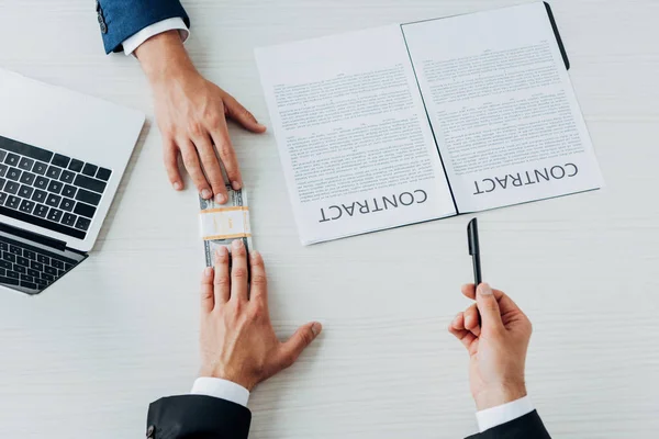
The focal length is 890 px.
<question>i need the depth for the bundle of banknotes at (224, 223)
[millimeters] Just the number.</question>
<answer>1242</answer>
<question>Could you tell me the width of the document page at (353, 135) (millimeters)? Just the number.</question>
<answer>221</answer>
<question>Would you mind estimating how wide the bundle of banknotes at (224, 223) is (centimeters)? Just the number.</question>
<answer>7.8</answer>
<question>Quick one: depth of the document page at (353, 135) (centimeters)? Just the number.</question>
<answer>128.9</answer>
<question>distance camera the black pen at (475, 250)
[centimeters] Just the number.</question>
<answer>117.3</answer>
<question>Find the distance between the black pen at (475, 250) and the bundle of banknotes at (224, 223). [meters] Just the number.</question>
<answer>0.348</answer>
